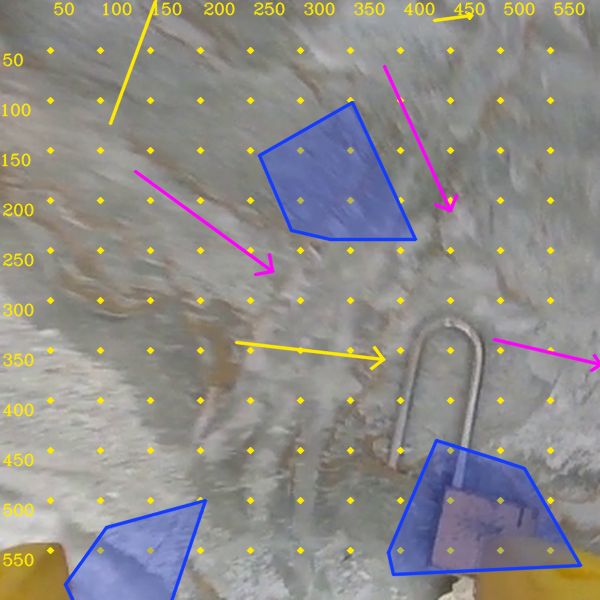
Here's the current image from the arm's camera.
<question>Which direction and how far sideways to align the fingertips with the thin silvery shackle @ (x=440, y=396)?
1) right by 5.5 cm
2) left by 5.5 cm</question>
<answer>1</answer>
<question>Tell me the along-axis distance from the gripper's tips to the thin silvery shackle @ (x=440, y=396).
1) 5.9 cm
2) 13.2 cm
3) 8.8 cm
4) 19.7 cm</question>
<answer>2</answer>
